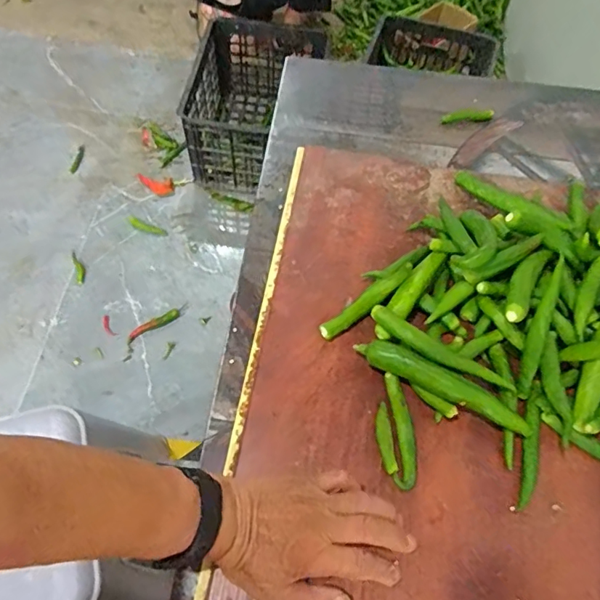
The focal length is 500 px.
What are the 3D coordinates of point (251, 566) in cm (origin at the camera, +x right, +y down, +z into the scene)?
(-3.5, 19.5, 36.9)

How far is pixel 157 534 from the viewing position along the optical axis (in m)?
0.32

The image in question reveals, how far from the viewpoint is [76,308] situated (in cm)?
138.2

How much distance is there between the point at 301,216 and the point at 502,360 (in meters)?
0.27

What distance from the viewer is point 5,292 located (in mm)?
1384

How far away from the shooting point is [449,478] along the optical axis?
44.8 cm

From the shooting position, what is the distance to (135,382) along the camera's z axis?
1.31 m

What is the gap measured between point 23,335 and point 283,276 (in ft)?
3.50

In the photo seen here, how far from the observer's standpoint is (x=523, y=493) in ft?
1.44

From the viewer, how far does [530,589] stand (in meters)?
0.41

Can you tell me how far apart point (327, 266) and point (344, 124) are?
0.24 m

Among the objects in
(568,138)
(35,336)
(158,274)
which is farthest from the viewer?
(158,274)

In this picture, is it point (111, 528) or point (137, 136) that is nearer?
point (111, 528)

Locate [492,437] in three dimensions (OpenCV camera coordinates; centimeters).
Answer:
(17.7, 12.6, 46.3)

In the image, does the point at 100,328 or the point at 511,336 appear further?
the point at 100,328

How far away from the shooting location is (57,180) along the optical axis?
1.59 m

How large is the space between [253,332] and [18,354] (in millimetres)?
1051

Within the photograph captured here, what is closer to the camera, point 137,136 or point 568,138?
point 568,138

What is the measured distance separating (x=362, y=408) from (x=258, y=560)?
0.16 m

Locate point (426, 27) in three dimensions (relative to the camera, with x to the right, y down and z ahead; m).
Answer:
(0.453, -0.981, 1.815)

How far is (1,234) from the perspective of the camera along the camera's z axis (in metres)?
1.47

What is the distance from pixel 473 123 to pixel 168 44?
73.26 inches

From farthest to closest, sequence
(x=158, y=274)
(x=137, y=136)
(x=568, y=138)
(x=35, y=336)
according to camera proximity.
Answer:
(x=137, y=136) → (x=158, y=274) → (x=35, y=336) → (x=568, y=138)
